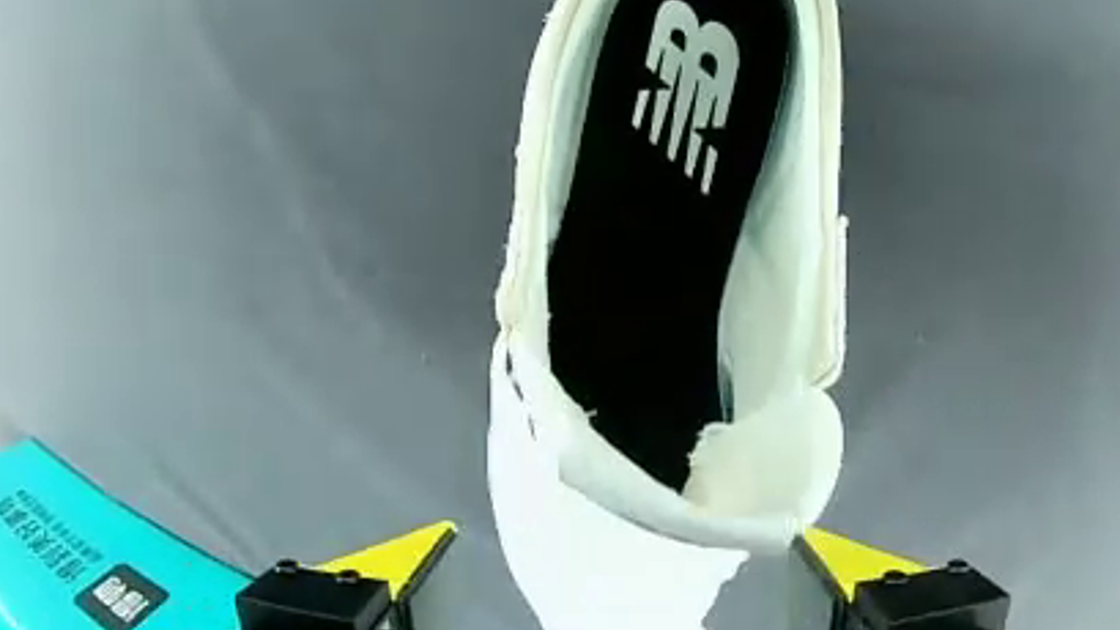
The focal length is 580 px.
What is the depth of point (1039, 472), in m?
0.224
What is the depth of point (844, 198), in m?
0.211
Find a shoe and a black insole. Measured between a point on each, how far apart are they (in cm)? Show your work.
Shoe: pixel (669, 297), depth ≈ 19.0 cm
Black insole: pixel (694, 50), depth ≈ 16.9 cm
Difference in the image plane ≈ 7.8 cm
Depth difference = 19.0 - 16.9 = 2.1 cm
Total distance = √(difference in the image plane² + depth difference²) = √(7.8² + 2.1²) = 8.1 cm
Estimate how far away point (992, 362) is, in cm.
21.7
